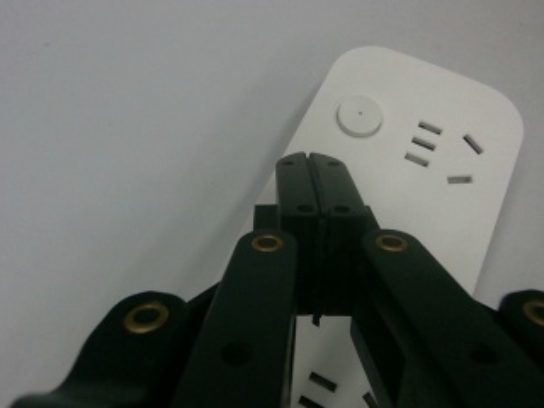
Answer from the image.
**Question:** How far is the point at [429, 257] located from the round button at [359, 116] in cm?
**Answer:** 6.4 cm

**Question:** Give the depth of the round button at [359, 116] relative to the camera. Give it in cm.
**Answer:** 12.2 cm

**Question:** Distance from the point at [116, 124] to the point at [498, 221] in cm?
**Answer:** 16.3 cm

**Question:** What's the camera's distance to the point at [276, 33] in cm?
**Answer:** 17.6 cm

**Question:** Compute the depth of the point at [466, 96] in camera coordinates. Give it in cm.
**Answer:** 12.5 cm

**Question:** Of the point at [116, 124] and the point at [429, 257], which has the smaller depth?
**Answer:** the point at [429, 257]

